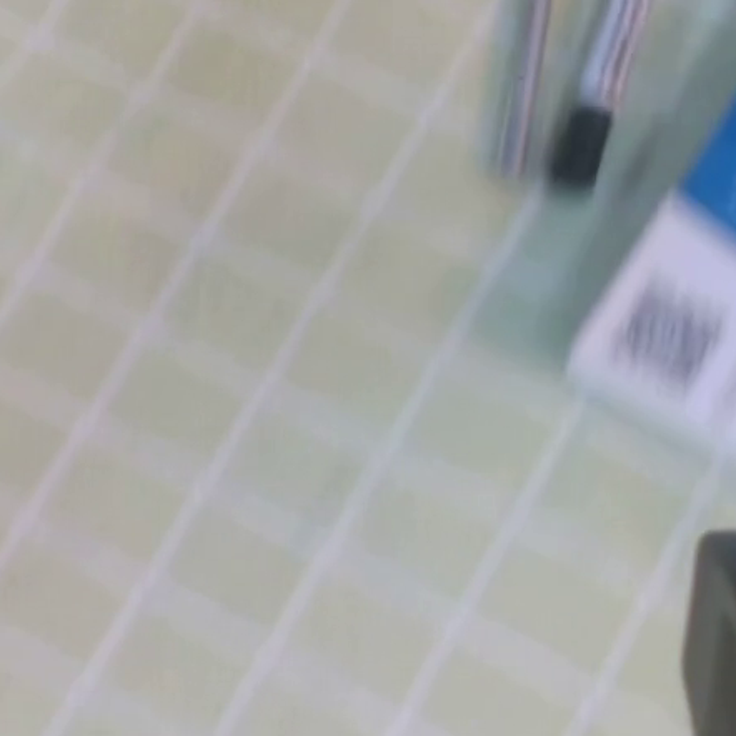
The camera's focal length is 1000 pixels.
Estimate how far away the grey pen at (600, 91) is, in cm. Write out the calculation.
True size ≈ 1.4 cm
Edge pixels: (580, 85), (620, 97)
Apparent size = √((620 - 580)² + (97 - 85)²) = 42 px
Distance = focal length × true size / apparent size = 1000 × 1.4 / 42 = 33.3 cm
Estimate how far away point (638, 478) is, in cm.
32.4
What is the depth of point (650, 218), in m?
0.339
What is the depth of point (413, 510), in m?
0.330
